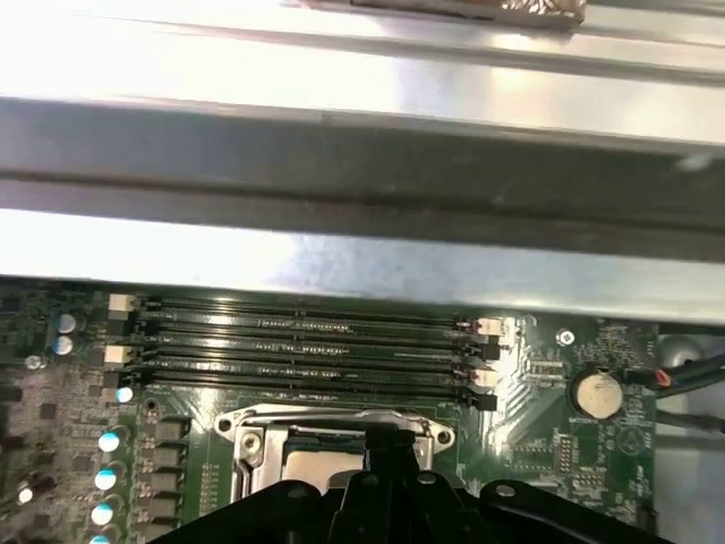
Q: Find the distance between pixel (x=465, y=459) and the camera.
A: roughly 19 centimeters
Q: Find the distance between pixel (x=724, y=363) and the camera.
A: roughly 21 centimeters
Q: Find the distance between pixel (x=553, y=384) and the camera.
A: roughly 20 centimeters
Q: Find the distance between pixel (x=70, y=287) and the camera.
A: roughly 19 centimeters
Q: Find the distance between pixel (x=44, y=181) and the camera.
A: roughly 5 centimeters
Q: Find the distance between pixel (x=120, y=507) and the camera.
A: roughly 19 centimeters
